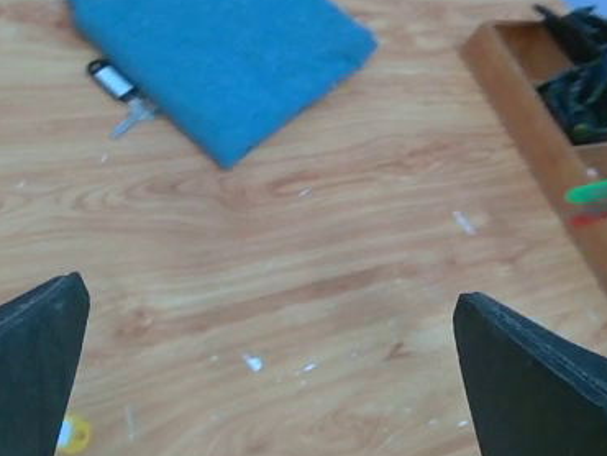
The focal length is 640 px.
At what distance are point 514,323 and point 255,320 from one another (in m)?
0.357

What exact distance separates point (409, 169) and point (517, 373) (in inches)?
19.70

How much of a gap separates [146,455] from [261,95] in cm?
30.5

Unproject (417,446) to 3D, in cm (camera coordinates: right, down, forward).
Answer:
(8.1, 15.6, 46.3)

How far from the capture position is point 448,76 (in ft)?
2.299

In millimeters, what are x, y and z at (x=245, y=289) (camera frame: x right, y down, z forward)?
(-43, 45, 474)

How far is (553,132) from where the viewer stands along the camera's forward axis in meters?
0.643

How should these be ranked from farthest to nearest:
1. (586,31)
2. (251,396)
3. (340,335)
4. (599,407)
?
(586,31) > (340,335) > (251,396) > (599,407)

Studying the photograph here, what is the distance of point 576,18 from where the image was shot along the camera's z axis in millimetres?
709

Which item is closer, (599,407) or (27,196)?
(599,407)

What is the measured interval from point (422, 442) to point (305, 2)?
1.381 feet

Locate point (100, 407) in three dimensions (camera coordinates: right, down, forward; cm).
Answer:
(-12.6, 11.2, 39.3)

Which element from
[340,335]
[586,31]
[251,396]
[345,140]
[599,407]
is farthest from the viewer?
[586,31]

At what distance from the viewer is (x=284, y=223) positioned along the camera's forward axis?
51.7cm

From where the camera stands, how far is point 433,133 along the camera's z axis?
64.4 centimetres

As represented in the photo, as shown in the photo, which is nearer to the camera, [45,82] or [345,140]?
[45,82]

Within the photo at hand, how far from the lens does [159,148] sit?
50.8 centimetres

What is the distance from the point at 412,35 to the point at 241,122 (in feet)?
0.933

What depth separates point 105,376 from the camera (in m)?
0.404

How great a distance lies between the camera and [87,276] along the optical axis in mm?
432

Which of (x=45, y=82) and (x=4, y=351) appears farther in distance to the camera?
(x=45, y=82)

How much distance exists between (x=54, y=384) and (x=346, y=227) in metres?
0.421

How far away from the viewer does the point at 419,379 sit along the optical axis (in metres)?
0.492
